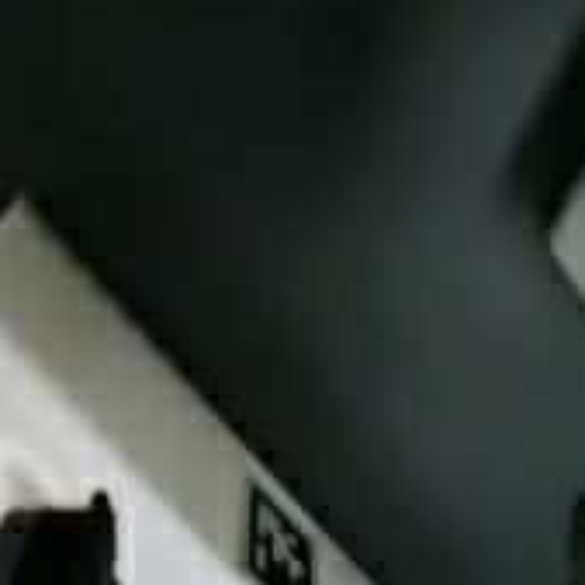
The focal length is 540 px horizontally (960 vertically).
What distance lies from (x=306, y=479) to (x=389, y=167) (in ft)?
0.182

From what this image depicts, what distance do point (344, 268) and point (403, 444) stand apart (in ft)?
0.113

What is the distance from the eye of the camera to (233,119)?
0.446ft

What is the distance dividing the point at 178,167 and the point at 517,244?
0.294ft

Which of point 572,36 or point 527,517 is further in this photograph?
point 527,517

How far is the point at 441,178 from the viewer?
140 millimetres

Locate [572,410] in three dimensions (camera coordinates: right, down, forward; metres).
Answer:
(0.080, 0.019, 0.155)

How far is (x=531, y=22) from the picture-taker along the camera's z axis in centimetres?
13.2

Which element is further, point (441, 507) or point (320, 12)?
point (441, 507)

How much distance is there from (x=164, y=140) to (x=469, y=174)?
78 mm

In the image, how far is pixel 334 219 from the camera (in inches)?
5.59

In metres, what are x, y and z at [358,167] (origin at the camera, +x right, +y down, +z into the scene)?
(0.017, -0.018, 0.139)

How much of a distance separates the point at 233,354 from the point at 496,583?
0.088 metres

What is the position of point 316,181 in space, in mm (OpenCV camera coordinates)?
(6, -16, 140)

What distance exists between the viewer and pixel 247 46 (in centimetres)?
13.2

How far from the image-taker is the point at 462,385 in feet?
0.500

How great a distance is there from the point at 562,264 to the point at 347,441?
63mm

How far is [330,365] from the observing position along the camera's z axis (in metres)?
0.150

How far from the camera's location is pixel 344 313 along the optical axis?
14.7 cm

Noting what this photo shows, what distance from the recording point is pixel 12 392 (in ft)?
0.382
